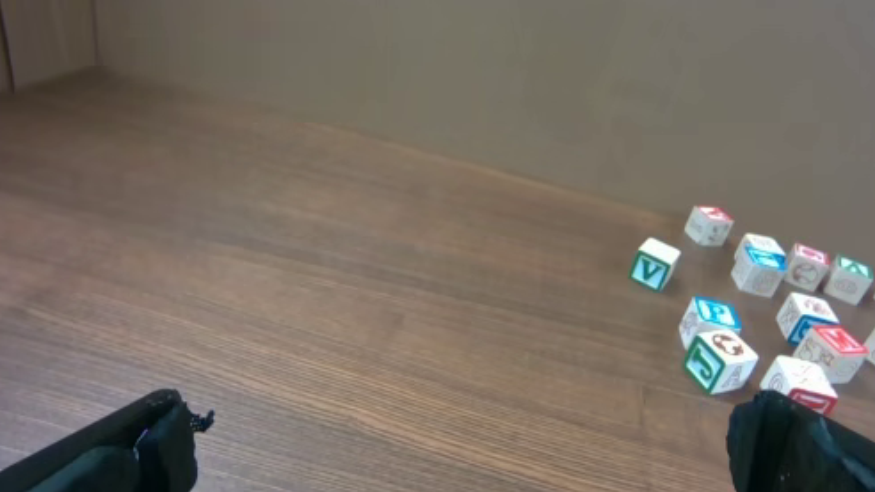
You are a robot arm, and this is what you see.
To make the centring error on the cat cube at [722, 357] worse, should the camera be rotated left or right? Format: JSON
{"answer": "left"}

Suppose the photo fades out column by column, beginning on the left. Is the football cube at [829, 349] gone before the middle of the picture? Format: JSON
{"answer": "no"}

